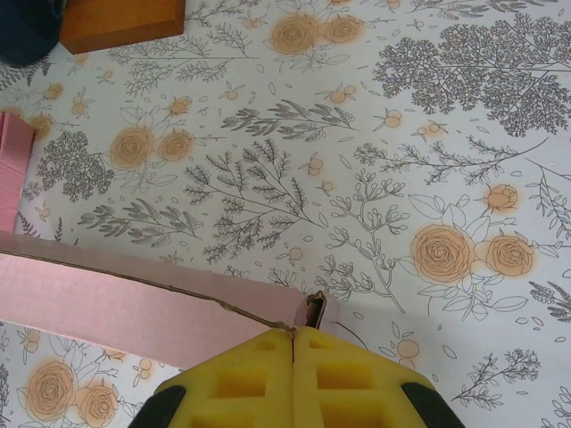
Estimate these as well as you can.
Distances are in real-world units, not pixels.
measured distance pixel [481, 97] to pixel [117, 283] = 26.9 cm
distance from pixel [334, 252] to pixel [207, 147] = 13.5 cm
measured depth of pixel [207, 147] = 28.6 cm
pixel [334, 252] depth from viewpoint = 24.2 cm
